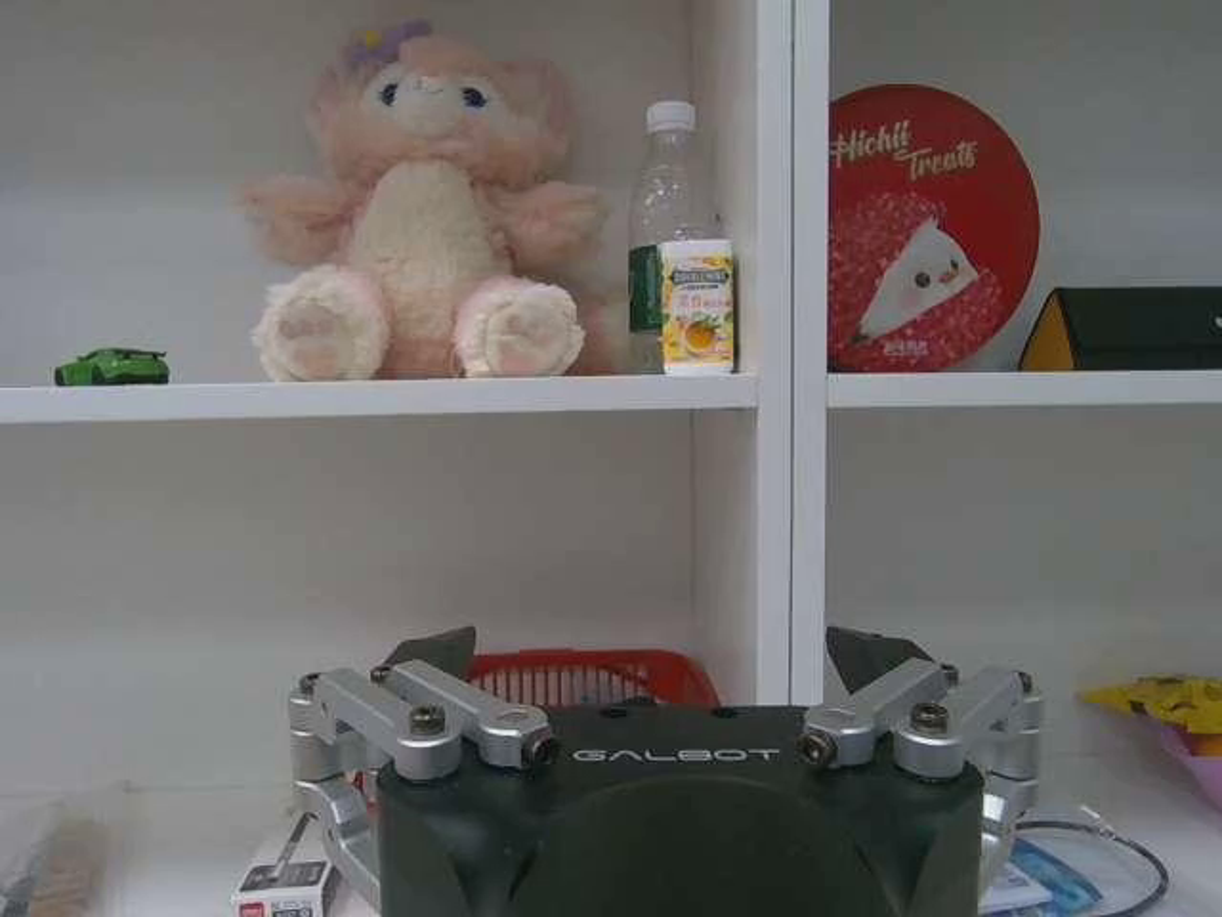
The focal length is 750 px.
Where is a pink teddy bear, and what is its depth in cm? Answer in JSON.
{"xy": [430, 224], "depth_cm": 49.7}
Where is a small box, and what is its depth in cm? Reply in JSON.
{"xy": [1142, 325], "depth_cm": 55.3}
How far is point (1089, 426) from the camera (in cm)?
65.5
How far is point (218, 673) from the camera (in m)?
0.643
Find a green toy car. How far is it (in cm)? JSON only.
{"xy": [117, 363], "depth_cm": 43.5}
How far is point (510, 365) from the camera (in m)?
0.434
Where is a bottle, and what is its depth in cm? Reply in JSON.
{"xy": [673, 201], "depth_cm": 48.3}
